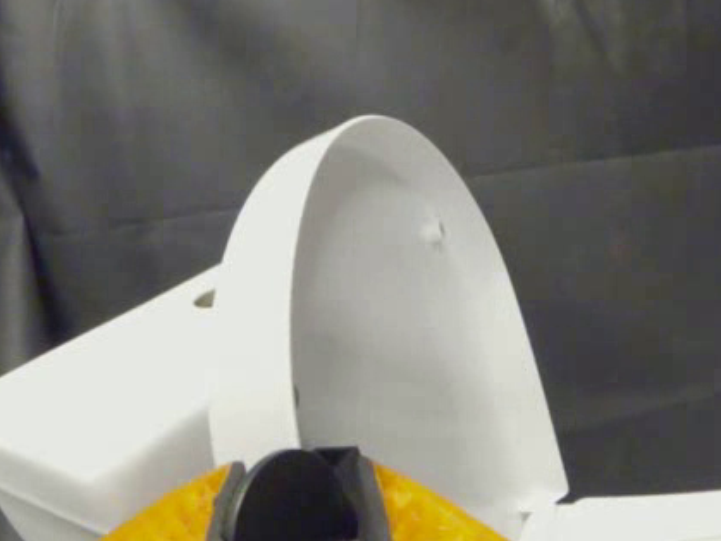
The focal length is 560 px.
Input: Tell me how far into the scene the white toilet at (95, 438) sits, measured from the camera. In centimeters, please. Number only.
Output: 14.1
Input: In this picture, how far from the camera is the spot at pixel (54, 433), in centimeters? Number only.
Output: 14.5
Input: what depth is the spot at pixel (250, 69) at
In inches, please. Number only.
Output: 21.4
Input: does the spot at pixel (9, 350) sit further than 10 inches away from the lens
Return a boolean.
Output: true
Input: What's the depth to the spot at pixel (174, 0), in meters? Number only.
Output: 0.520
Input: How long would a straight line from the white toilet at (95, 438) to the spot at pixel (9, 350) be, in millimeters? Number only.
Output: 372
